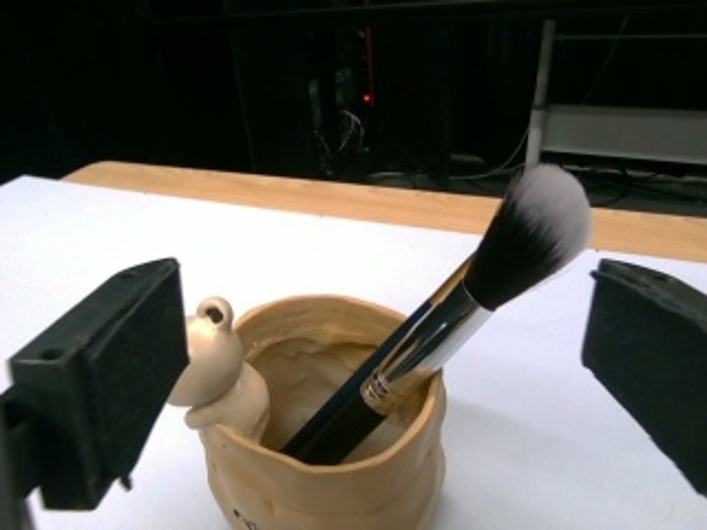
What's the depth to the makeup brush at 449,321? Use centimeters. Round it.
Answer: Roughly 13 centimeters from the viewpoint.
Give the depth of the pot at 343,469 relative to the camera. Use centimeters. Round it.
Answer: Roughly 12 centimeters.
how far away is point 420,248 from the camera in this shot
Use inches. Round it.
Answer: Depth: 13 inches.
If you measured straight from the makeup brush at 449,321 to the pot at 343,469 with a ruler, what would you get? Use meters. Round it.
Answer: Just about 0.05 meters.
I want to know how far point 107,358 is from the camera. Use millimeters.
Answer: Point 107,358 sits about 66 millimeters away.
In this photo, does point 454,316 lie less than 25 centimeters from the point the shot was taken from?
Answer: Yes.
